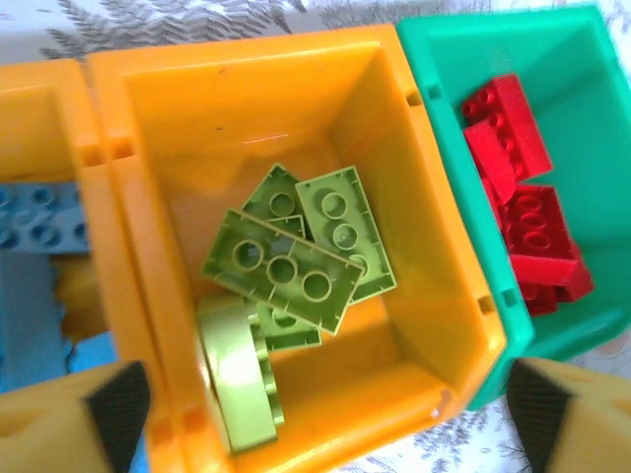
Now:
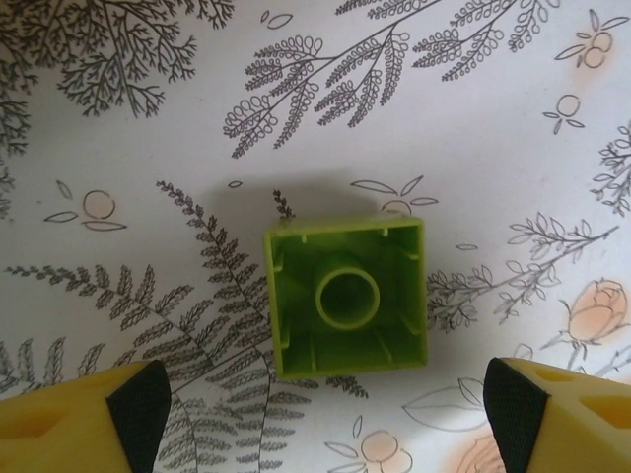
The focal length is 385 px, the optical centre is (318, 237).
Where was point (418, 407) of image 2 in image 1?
out of view
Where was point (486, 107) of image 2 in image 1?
out of view
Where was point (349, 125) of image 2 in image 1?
out of view
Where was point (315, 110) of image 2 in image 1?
out of view
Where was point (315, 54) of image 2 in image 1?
out of view
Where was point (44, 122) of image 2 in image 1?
out of view
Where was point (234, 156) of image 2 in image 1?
out of view
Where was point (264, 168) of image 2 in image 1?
out of view
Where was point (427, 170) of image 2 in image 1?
out of view
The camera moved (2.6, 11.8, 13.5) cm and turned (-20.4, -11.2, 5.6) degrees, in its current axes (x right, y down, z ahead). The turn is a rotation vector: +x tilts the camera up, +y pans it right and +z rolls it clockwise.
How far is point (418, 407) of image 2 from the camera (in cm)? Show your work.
Match in image 1: out of view, so can't triangulate
Depth by eye: about 10.8 cm
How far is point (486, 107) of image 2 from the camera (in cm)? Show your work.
Match in image 1: out of view, so can't triangulate
Depth by eye: about 9.6 cm
